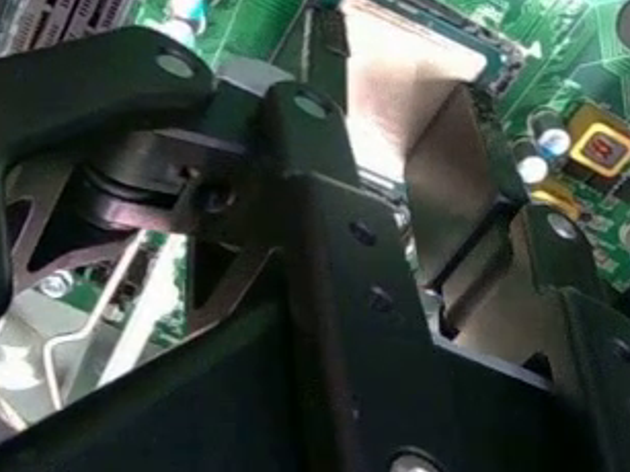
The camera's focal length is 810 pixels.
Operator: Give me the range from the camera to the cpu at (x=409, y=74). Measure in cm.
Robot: 15.4 cm, roughly.
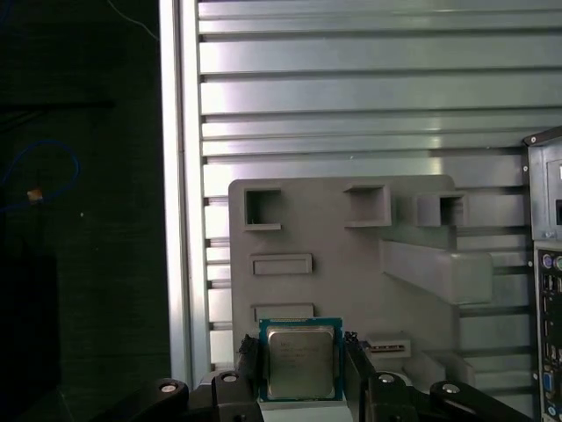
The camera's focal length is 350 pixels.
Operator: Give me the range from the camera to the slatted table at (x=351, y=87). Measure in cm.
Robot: 34.1 cm, roughly.
